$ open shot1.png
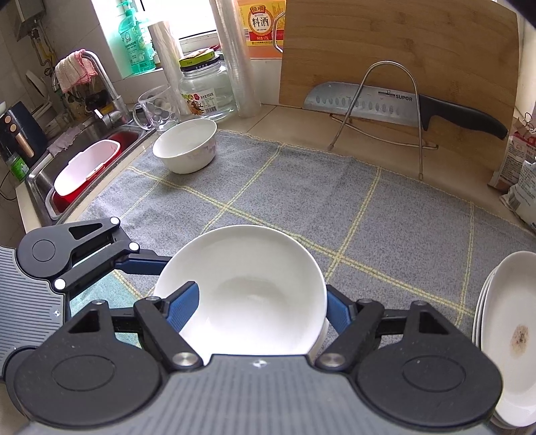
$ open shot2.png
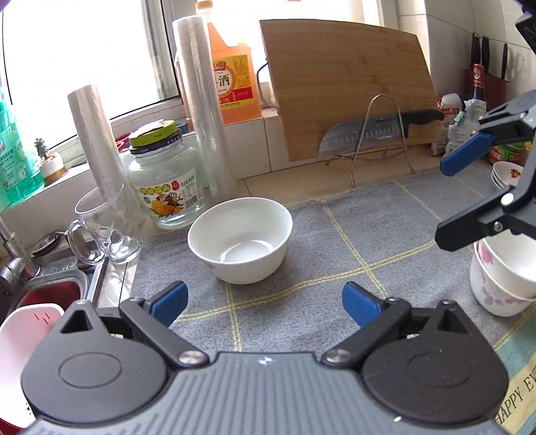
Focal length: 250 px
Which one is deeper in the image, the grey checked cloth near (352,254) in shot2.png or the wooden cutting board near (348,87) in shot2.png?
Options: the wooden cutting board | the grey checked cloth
the wooden cutting board
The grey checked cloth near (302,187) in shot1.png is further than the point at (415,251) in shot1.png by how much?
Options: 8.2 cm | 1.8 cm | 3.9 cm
8.2 cm
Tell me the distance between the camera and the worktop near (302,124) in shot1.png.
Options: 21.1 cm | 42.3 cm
42.3 cm
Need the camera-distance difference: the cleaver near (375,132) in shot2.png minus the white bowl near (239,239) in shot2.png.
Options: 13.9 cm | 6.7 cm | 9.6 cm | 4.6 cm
6.7 cm
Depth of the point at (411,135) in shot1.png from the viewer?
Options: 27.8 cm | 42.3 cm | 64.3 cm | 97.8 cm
27.8 cm
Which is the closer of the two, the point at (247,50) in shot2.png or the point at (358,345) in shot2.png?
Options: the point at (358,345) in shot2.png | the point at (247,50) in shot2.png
the point at (358,345) in shot2.png
